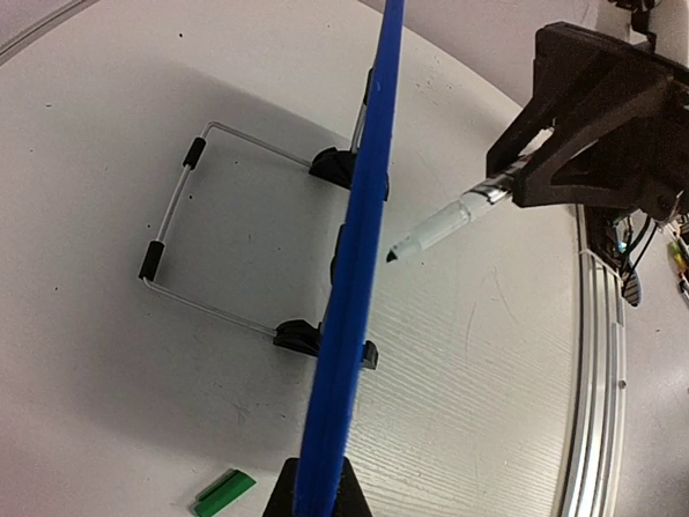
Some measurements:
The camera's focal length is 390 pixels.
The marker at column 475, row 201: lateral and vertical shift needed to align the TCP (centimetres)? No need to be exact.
right: 5 and up: 5
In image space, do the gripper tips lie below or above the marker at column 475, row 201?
Below
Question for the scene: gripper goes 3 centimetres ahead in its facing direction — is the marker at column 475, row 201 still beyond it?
Yes
